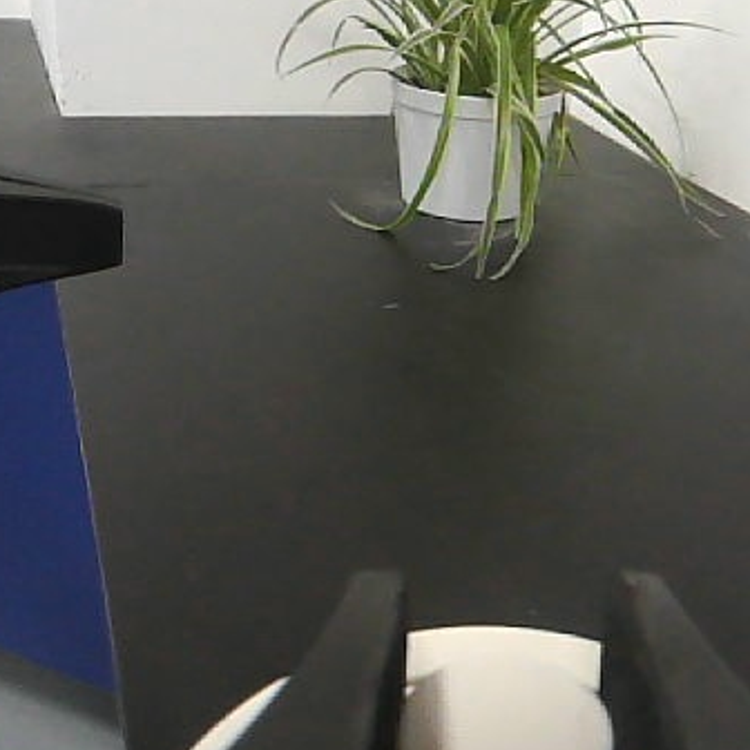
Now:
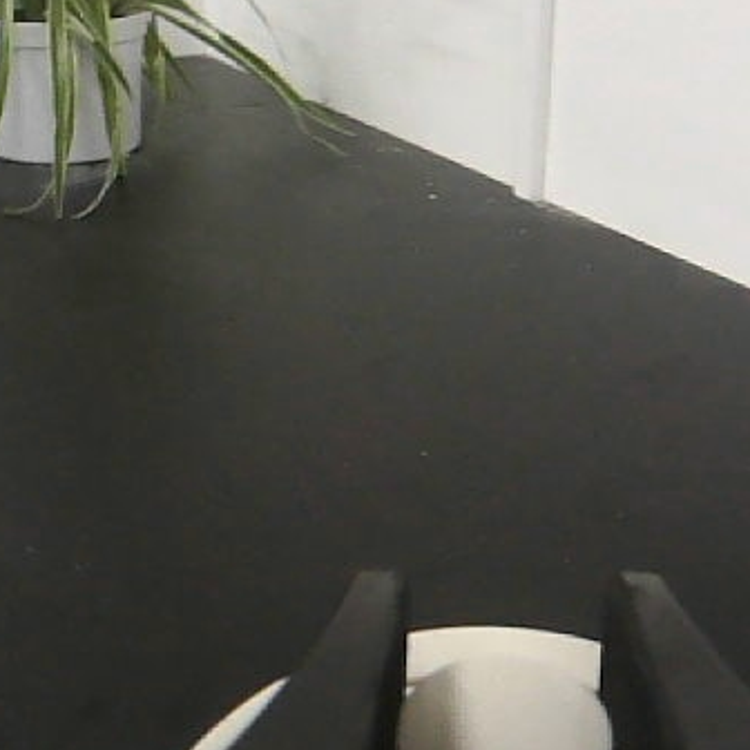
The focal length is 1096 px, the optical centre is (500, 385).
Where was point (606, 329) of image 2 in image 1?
out of view
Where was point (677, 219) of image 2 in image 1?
out of view
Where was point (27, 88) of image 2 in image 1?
[456, 152]
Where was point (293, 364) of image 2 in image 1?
[718, 459]
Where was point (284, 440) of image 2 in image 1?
[726, 538]
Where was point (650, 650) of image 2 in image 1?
on the gripper
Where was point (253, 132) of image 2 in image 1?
[630, 203]
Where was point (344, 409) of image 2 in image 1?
out of view
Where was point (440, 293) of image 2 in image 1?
out of view
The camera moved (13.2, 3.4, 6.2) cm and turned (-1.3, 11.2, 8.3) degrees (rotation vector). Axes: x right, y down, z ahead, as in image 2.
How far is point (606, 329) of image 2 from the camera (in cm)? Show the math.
Match in image 1: out of view, so can't triangulate
Depth ~ 74.8 cm
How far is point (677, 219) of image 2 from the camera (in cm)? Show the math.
Match in image 1: out of view, so can't triangulate
Depth ~ 88.1 cm
